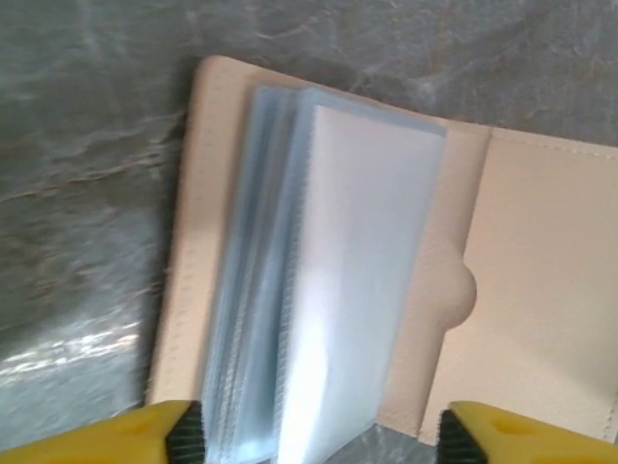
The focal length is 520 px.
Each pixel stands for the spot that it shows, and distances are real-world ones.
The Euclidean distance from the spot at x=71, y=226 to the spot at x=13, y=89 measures 3 centimeters.
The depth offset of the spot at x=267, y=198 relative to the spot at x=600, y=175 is -3 centimeters.
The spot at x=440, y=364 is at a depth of 17 centimeters.
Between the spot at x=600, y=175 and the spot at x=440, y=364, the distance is 8 centimeters.
